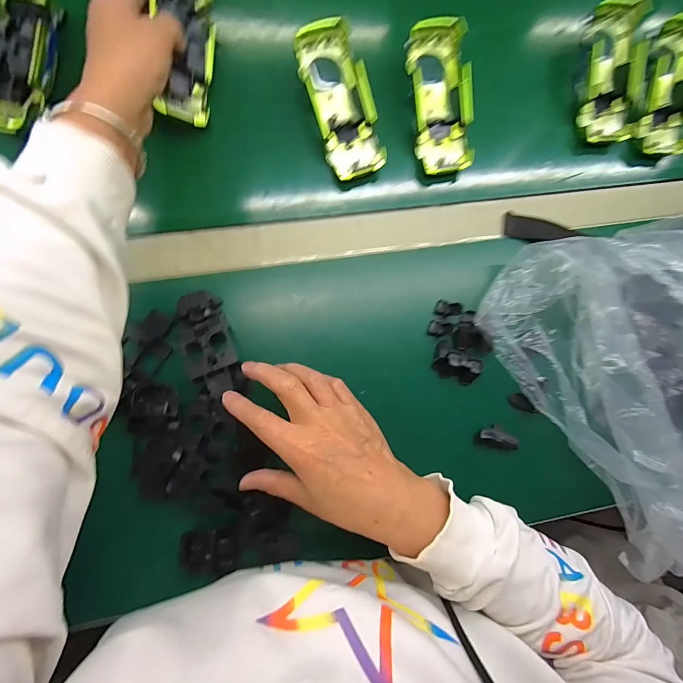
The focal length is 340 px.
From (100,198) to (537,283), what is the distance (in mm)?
366

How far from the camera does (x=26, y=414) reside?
0.562 feet

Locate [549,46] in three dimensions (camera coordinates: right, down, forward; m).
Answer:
(0.241, -0.340, 0.399)

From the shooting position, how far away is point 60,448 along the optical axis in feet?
0.60

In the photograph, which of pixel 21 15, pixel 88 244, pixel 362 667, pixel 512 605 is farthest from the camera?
pixel 21 15

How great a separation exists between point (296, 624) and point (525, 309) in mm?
316

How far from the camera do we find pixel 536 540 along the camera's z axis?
27.3 cm

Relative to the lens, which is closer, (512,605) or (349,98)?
(512,605)

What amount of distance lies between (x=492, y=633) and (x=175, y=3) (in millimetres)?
589

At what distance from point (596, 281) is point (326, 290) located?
250 millimetres

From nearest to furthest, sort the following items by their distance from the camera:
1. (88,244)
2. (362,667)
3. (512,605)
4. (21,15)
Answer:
(362,667)
(88,244)
(512,605)
(21,15)

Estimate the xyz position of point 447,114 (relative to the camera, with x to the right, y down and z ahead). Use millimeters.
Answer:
(113, -242, 369)

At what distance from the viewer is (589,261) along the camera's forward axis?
1.008 feet

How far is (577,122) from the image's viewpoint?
0.39m

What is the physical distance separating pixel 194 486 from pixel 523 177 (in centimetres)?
45.9

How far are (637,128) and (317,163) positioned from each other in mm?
359

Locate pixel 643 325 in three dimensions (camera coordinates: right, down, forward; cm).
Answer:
(29.1, -1.6, 32.6)

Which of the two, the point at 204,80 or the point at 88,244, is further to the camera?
the point at 204,80

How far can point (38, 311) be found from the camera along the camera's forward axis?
18.9 cm

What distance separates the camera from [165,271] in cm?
33.1

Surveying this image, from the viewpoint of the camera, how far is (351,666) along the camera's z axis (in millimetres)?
193

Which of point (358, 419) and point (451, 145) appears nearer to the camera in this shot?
point (358, 419)

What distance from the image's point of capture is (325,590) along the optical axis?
0.23m
